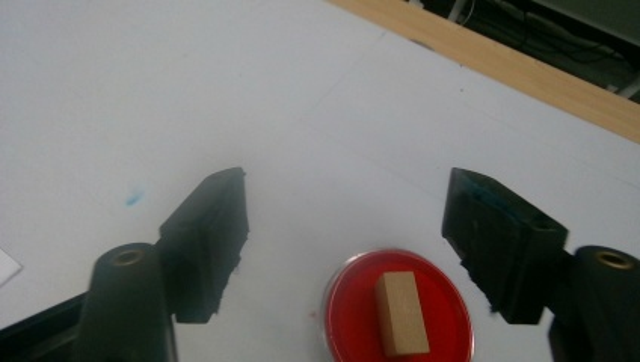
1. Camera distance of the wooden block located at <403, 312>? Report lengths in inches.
5.7 in
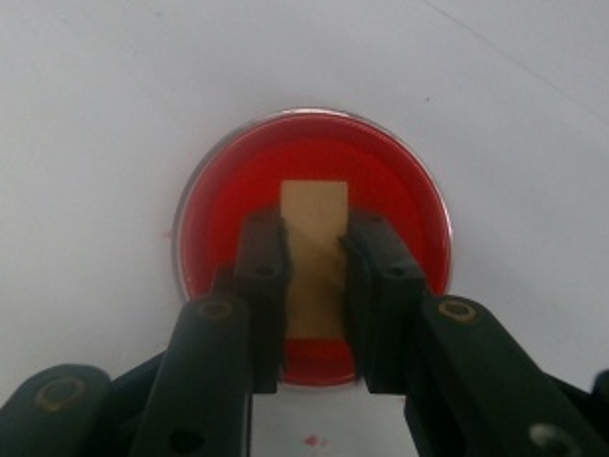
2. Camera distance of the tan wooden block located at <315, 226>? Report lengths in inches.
3.6 in
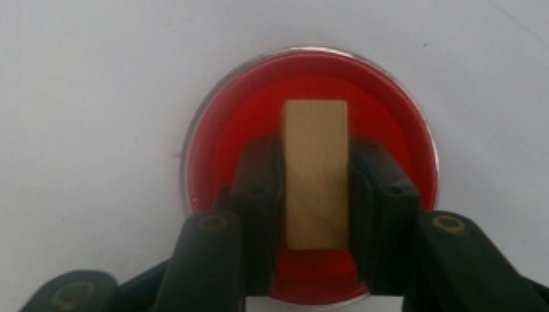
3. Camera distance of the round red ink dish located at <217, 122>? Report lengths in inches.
4.3 in
